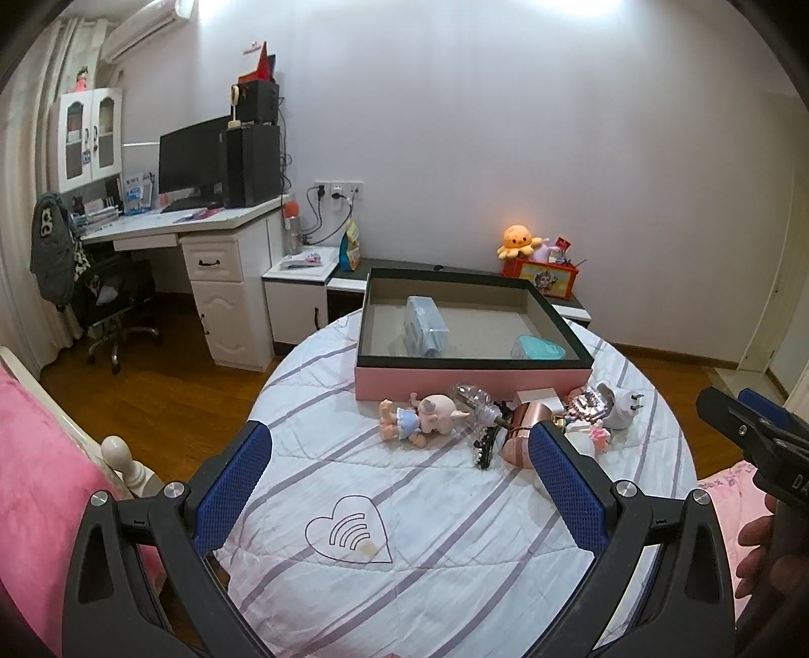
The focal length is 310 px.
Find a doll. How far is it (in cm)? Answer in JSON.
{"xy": [411, 423], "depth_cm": 28.4}
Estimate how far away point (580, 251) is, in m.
1.42
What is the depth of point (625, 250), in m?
1.36
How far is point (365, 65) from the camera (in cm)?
104.3
